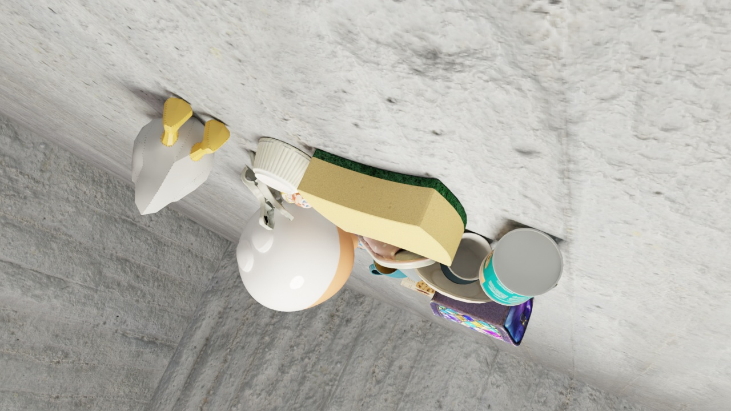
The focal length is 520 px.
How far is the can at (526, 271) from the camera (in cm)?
82.1
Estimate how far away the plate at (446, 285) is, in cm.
103.4
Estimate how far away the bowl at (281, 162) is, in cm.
93.2
